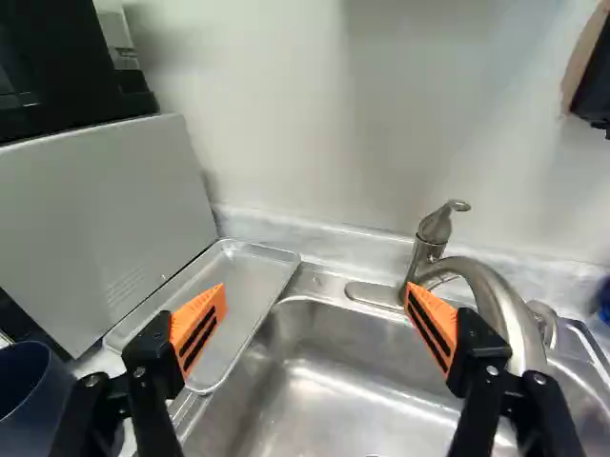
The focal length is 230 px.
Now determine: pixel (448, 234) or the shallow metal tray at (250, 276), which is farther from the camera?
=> The more distant is the shallow metal tray at (250, 276).
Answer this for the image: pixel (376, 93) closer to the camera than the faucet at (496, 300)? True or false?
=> false
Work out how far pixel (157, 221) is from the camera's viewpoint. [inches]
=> It's about 16.3 inches away.
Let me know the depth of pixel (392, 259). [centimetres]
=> The depth is 49.9 centimetres.
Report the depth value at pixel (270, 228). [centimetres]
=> Looks like 56.7 centimetres.
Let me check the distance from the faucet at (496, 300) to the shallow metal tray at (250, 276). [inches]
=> Roughly 17.0 inches.
